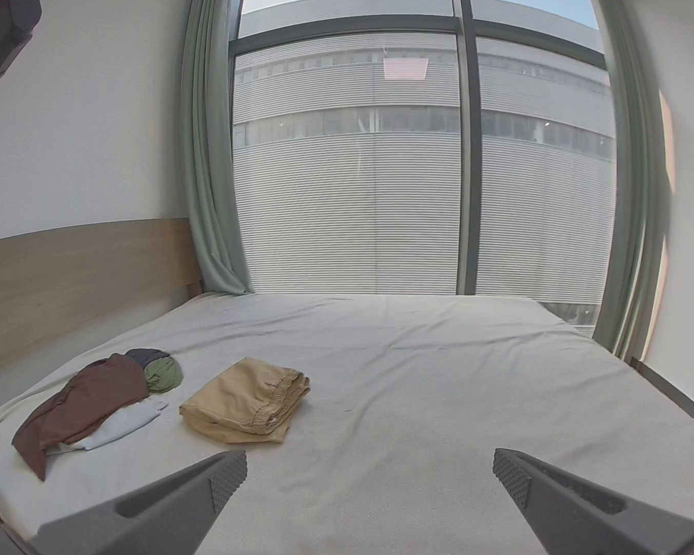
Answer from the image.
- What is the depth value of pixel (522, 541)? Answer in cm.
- 18.6 cm
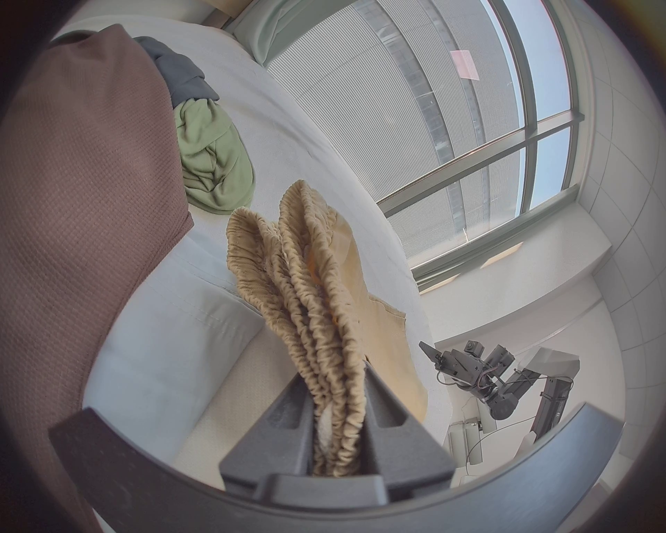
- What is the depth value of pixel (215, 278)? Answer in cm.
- 11.9 cm
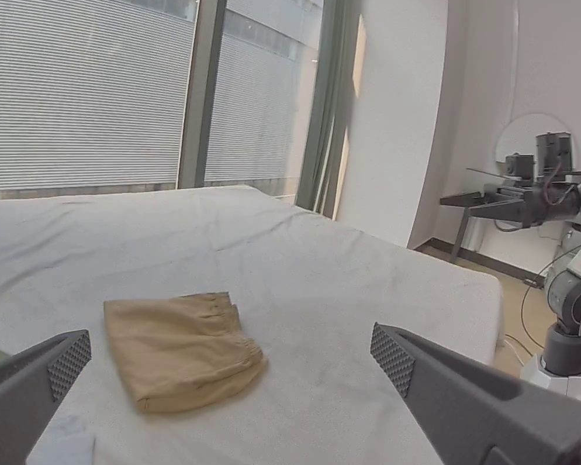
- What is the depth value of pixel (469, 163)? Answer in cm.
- 240.9 cm
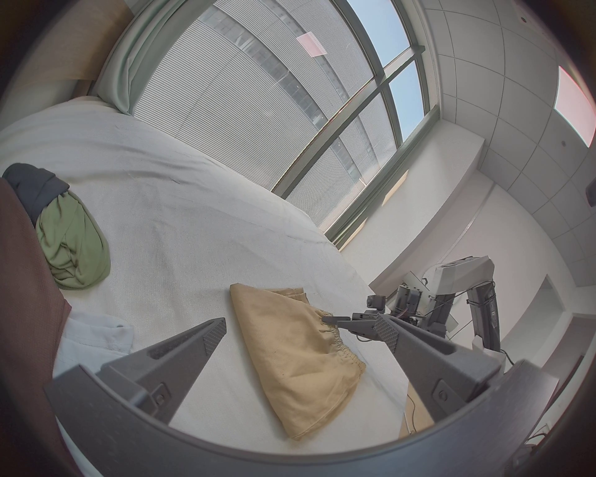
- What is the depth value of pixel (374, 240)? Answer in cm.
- 196.4 cm
